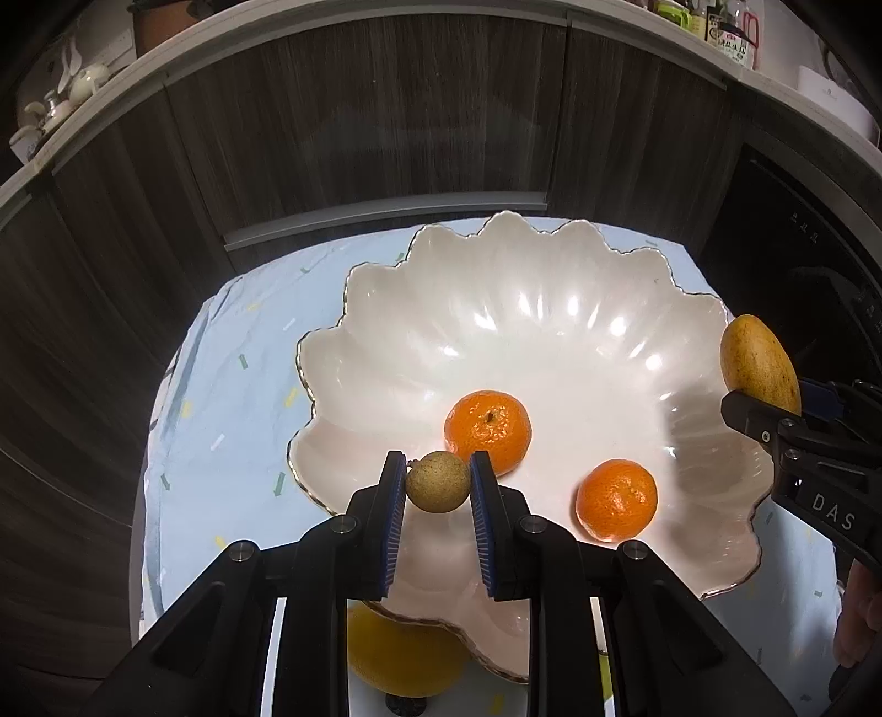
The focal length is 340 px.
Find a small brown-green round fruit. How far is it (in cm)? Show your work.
Location: (439, 481)
Endpoints: (437, 451), (437, 513)
Apparent size = 513 - 451 = 62 px
Physical size ≈ 2.1 cm
Depth = focal length × physical size / apparent size = 340 × 2.1 / 62 = 11.5 cm
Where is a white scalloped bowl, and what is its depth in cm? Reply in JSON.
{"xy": [552, 331], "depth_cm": 24.5}
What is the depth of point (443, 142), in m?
0.418
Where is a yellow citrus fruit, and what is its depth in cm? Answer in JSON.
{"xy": [403, 657], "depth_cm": 9.9}
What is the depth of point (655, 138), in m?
0.390
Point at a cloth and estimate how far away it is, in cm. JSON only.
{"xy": [232, 442], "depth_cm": 20.1}
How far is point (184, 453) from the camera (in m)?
0.191
